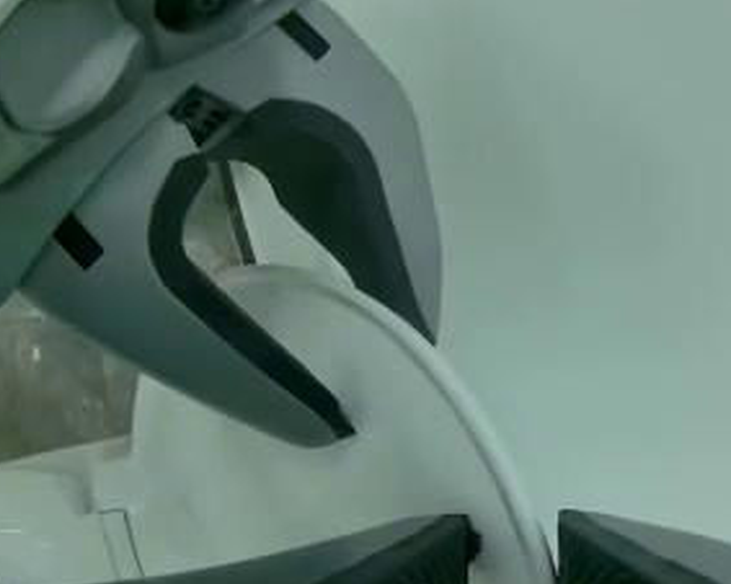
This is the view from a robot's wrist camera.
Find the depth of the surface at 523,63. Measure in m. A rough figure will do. The depth is 0.38 metres.
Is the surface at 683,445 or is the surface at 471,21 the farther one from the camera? Looks like the surface at 471,21.
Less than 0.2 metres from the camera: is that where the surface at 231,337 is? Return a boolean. True
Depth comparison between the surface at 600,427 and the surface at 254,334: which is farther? Farther: the surface at 600,427
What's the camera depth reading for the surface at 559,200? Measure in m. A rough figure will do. Looks like 0.36 metres.
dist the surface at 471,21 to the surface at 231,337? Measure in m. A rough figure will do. Looks like 0.51 metres.
